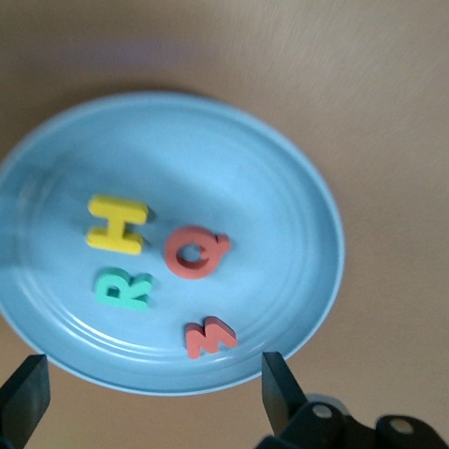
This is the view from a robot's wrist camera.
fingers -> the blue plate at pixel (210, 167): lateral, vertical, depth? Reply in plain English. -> The blue plate is 2.7 cm to the right, 8.6 cm up and 3.4 cm forward.
